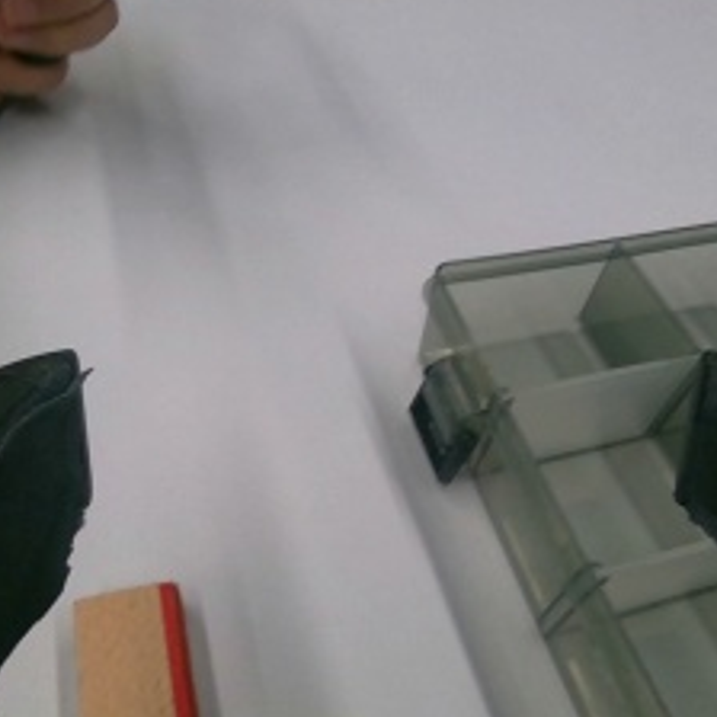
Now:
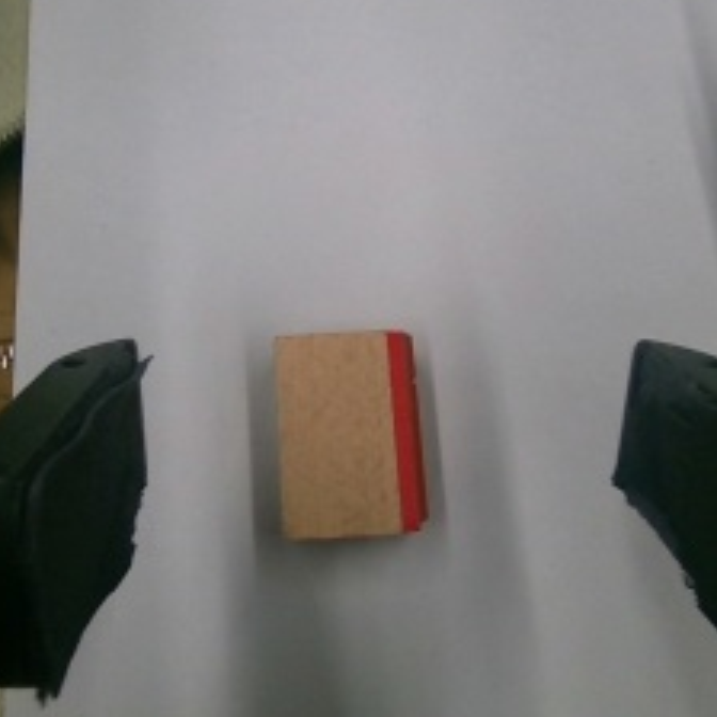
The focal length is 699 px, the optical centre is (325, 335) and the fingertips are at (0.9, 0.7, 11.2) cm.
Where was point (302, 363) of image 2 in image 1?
[96, 617]
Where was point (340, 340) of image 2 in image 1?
[124, 595]
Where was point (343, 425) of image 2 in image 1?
[128, 659]
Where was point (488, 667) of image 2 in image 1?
out of view
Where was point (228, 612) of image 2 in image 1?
out of view
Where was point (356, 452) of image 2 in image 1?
[139, 679]
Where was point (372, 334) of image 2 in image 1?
[148, 587]
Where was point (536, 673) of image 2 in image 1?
out of view
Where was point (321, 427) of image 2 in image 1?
[111, 663]
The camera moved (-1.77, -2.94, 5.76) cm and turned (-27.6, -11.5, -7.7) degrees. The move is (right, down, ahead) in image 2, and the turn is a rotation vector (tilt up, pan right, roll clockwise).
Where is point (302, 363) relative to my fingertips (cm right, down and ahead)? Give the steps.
Match in image 1: (96, 617)
Lens distortion: small
With the camera's turn undone = (96, 617) rotated by (27.6, 11.5, 7.7) degrees = (244, 241)
Shift in y = 241 - 363 = -122 px
Pixels from centre = 241 - 335 = -94 px
Depth = (focal length × move down - pixels from centre × move ahead) / shift = (699 × (-2.94) - (-94) × 5.76) / (-122) = (-2055.06 - (-541.44)) / (-122) = -1513.62 / (-122) = 12.4 cm
Right of the camera = (x - centre x) × depth / focal length = (302 - 325) × 12.4 / 699 = -0.4 cm
Down from the camera = (y - centre y) × depth / focal length = (363 - 335) × 12.4 / 699 = 0.5 cm
From the fingertips = (right, down, depth) - fingertips = (-0.4, 0.5, 12.4) - (0.9, 0.7, 11.2) = (-1.3, -0.2, 1.2) cm
Would closing now pinch that exact spot? maybe
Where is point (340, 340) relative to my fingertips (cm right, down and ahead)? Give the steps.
Match in image 1: (124, 595)
Lens distortion: small
With the camera's turn undone = (124, 595) rotated by (27.6, 11.5, 7.7) degrees = (269, 226)
Shift in y = 226 - 340 = -114 px
Pixels from centre = 226 - 335 = -109 px
Depth = (focal length × move down - pixels from centre × move ahead) / shift = (699 × (-2.94) - (-109) × 5.76) / (-114) = (-2055.06 - (-627.84)) / (-114) = -1427.22 / (-114) = 12.5 cm
Right of the camera = (x - centre x) × depth / focal length = (340 - 325) × 12.5 / 699 = 0.3 cm
Down from the camera = (y - centre y) × depth / focal length = (340 - 335) × 12.5 / 699 = 0.1 cm
From the fingertips = (right, down, depth) - fingertips = (0.3, 0.1, 12.5) - (0.9, 0.7, 11.2) = (-0.6, -0.6, 1.3) cm
Would closing now pinch that exact spot? maybe
